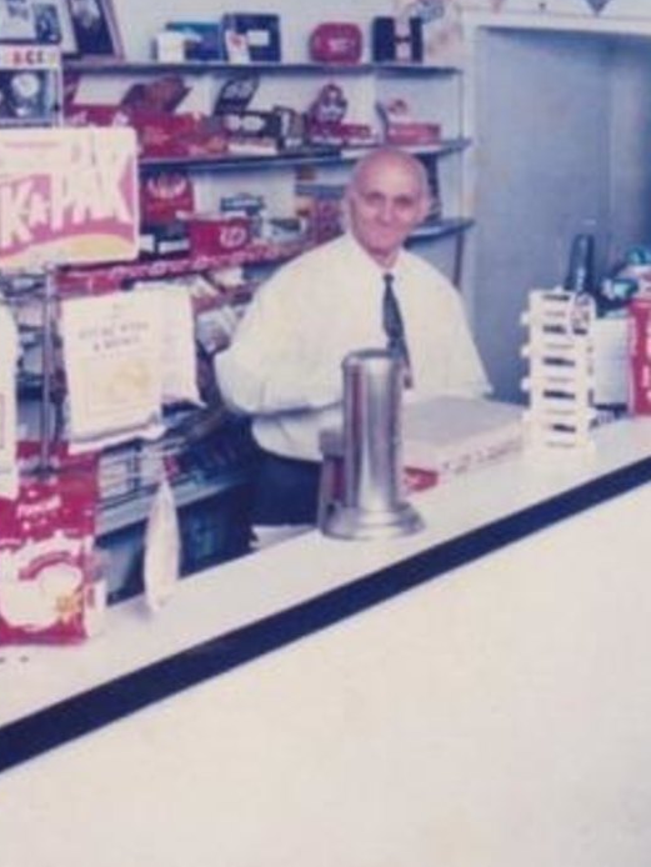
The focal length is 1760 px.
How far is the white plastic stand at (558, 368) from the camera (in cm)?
327.9
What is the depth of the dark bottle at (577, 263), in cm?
680.9
